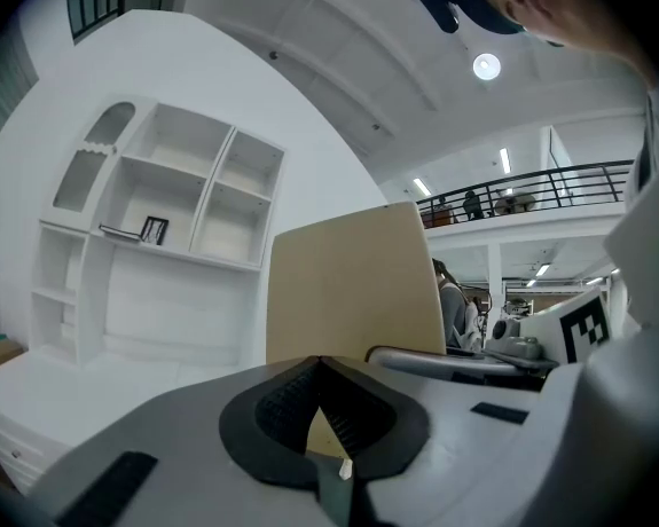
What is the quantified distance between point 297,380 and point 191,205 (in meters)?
0.969

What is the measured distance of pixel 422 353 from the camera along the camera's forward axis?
0.094 metres

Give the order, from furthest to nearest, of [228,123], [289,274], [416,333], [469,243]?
1. [469,243]
2. [228,123]
3. [289,274]
4. [416,333]

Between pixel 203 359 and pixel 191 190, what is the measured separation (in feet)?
2.686

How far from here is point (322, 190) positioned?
4.112 feet

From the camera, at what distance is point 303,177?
1144 millimetres

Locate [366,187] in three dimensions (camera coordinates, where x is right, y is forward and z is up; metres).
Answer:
(0.368, 1.637, 0.757)

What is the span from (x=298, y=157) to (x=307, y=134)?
29.1 cm

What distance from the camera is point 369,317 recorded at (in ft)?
0.417

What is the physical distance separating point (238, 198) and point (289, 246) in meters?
0.719

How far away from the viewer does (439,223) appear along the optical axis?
3.592 meters

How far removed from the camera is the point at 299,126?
1.169 metres

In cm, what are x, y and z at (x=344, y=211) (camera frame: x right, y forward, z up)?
(12.4, 138.4, 42.6)

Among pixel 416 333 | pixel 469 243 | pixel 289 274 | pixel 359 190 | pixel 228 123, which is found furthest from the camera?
pixel 469 243

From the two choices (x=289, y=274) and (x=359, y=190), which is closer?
(x=289, y=274)

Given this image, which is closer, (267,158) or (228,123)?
(228,123)

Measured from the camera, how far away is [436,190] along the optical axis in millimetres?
4485

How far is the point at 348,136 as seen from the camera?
3.885 meters

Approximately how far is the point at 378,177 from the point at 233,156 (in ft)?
14.843

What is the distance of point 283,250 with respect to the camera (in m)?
0.174

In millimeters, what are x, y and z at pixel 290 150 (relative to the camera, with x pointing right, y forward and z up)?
(-266, 1095, 808)

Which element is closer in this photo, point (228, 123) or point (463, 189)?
point (228, 123)

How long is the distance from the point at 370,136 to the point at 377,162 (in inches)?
27.34
